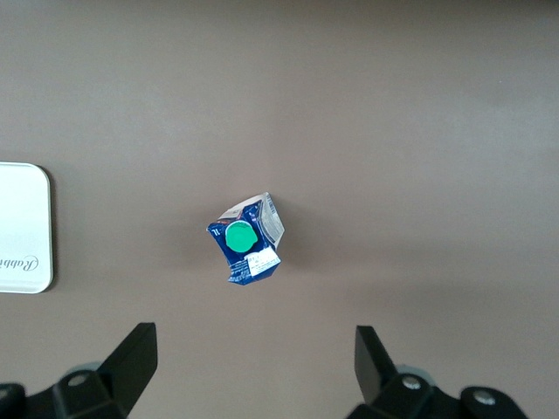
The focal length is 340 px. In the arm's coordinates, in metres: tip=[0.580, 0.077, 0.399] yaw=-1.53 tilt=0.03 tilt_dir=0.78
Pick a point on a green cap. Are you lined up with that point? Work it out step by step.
Green cap: pixel (241, 237)
Where the gripper would land: (277, 229)
Error right in the image ≈ -0.039 m
Error up in the image ≈ 0.009 m (measured parallel to the ground, though from here the point appears below the landing spot)
Image right, in the arm's axes = (cos(yaw), sin(yaw)) = (cos(-1.53), sin(-1.53)) = (0.041, -0.999)
Image up, in the arm's axes = (-sin(yaw), cos(yaw)) = (0.999, 0.041)
Move = error right × image right + error up × image up = -0.039 × (0.041, -0.999) + 0.009 × (0.999, 0.041) = (0.007, 0.039) m
New position = tip + move = (0.580, 0.077) + (0.007, 0.039) = (0.587, 0.116) m
Distance to move = √(0.007² + 0.039²) = 0.040 m
Lined up (within 0.02 m)? 0.040 ≥ 0.02, so no
